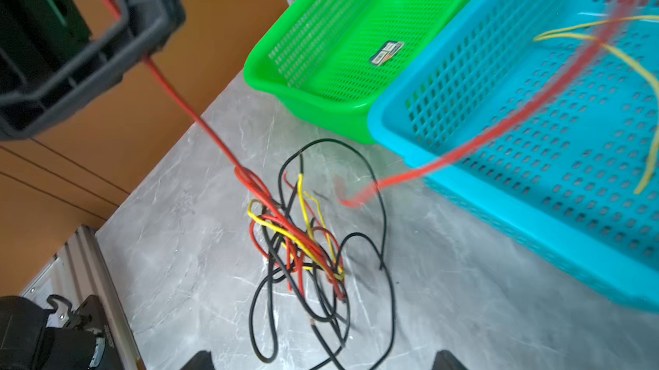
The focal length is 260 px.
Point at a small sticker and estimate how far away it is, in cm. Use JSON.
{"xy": [388, 50], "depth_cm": 42.8}
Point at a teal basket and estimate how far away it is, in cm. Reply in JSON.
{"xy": [550, 181], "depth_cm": 25.0}
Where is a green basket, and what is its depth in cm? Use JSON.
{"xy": [308, 63], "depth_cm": 45.4}
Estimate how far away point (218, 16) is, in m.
0.589
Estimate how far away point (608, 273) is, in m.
0.128
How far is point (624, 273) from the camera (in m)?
0.125
